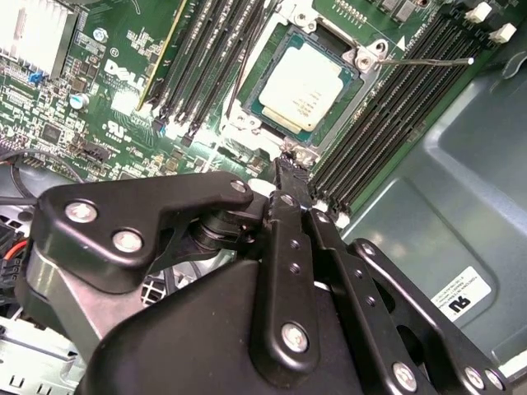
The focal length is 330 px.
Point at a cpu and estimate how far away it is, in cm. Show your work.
Position in the image: (301, 85)
Edge pixels: (281, 117), (325, 56)
Size in the image = √((325 - 281)² + (117 - 56)²) = 75 px
Actual size ≈ 4.5 cm
Depth = focal length × actual size / size in the image = 330 × 4.5 / 75 = 19.8 cm
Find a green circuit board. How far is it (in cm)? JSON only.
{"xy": [123, 49], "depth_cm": 19.8}
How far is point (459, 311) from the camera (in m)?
0.145
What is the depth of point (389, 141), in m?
0.225
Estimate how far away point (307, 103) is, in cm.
20.7
